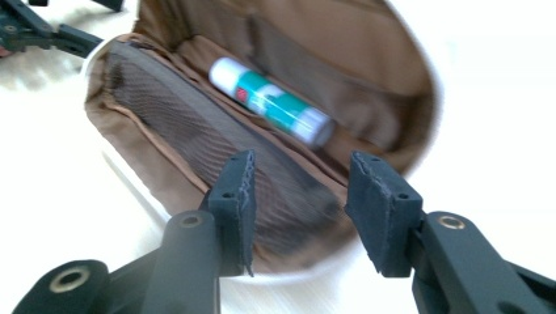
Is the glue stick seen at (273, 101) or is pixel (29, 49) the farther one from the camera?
pixel (29, 49)
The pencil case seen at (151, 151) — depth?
around 0.190 metres
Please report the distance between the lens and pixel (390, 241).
around 0.074 metres
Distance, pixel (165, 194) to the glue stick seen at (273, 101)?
around 0.091 metres
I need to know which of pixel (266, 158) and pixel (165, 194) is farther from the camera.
pixel (165, 194)
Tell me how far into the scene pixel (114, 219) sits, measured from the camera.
around 0.189 metres
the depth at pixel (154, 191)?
around 0.181 metres
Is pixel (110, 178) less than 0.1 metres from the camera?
no
